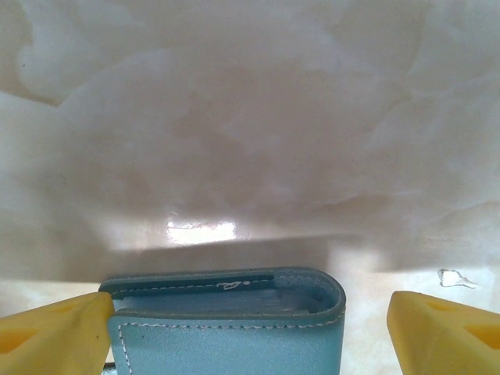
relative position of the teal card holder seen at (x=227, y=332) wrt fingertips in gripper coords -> 0.7 cm left; 0.2 cm down; 0.8 cm back
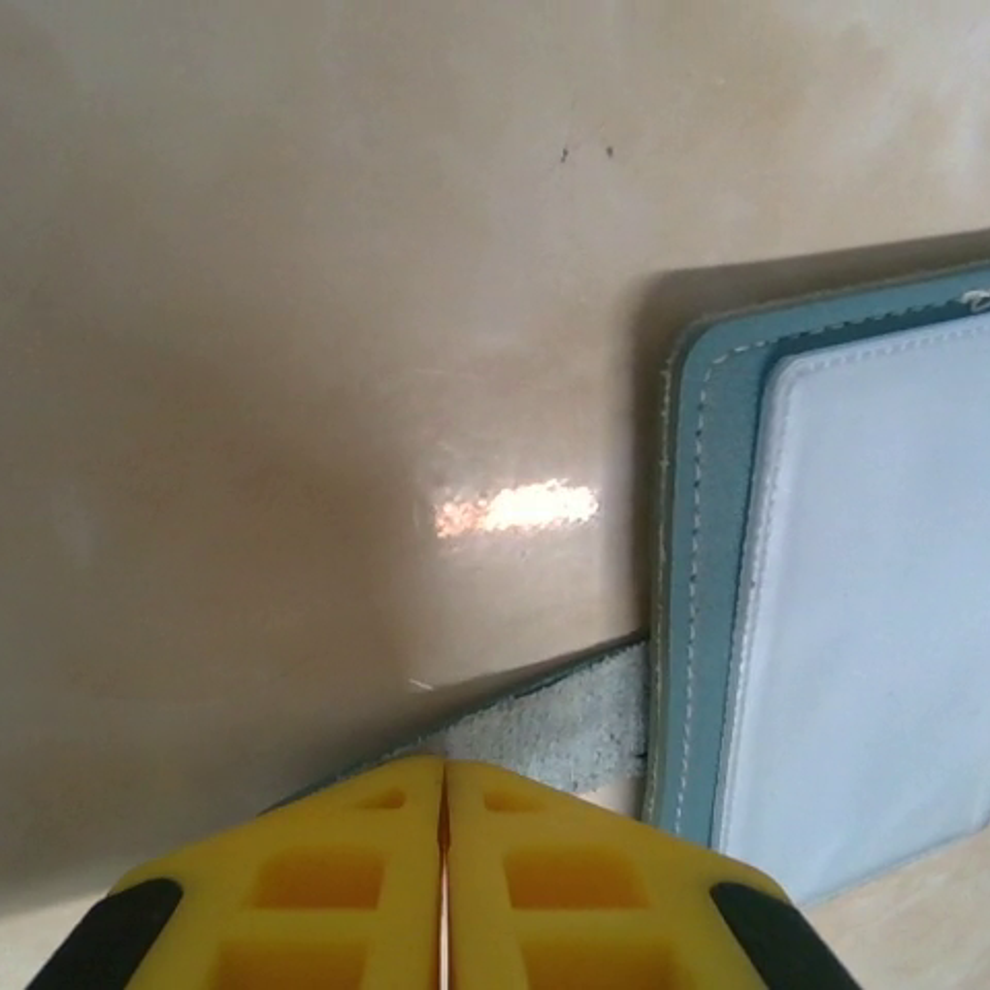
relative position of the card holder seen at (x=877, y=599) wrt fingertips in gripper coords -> 5.6 cm right; 1.5 cm up; 1.9 cm forward
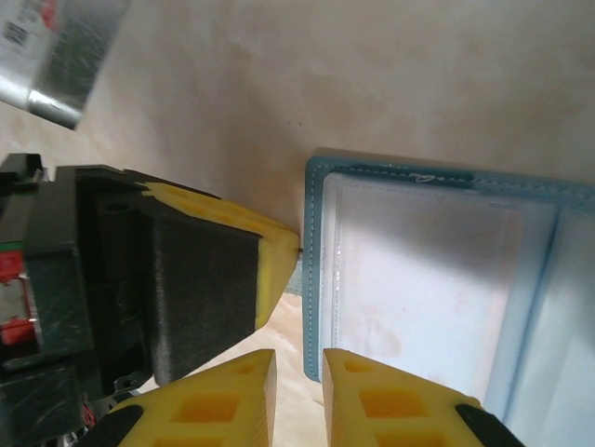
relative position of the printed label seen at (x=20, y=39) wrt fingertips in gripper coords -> 5.4 cm left; 7.5 cm up; 1.0 cm forward
